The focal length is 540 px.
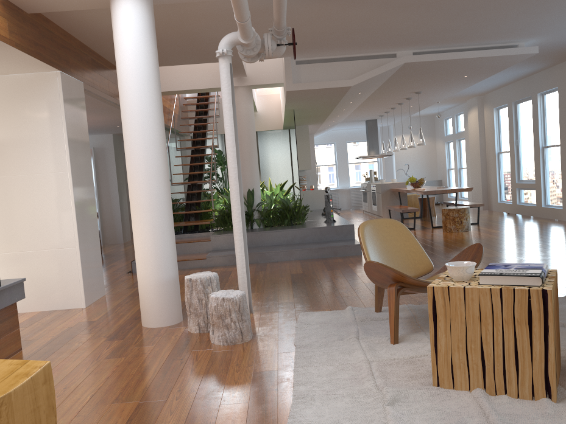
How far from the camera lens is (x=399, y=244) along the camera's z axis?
4032 millimetres

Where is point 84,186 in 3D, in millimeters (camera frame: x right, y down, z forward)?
(-2011, -259, 5531)

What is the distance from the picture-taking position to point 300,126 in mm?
12054

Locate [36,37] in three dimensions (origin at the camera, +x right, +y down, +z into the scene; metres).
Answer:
(-2.10, -1.49, 4.66)

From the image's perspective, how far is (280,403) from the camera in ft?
8.62

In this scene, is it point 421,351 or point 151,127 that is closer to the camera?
point 421,351

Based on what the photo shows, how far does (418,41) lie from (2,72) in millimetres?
4754

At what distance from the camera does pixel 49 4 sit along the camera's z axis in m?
4.37

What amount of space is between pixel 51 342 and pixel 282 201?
4.93m

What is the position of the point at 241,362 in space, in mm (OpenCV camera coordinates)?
(-252, 918, 3274)

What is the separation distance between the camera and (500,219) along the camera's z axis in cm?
1050

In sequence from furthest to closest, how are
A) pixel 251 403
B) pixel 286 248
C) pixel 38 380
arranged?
pixel 286 248 → pixel 251 403 → pixel 38 380

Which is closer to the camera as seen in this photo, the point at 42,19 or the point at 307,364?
the point at 307,364

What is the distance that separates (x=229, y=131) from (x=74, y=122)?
1.93 metres

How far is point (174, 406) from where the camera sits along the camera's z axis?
2.70 meters

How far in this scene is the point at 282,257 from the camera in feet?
23.8

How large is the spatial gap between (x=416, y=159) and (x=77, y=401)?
15.0 meters

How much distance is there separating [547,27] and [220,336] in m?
5.62

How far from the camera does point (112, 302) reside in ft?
17.9

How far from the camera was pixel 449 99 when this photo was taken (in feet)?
42.3

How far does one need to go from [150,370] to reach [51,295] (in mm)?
2470

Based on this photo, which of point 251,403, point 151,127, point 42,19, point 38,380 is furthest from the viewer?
point 42,19

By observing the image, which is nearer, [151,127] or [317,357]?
[317,357]
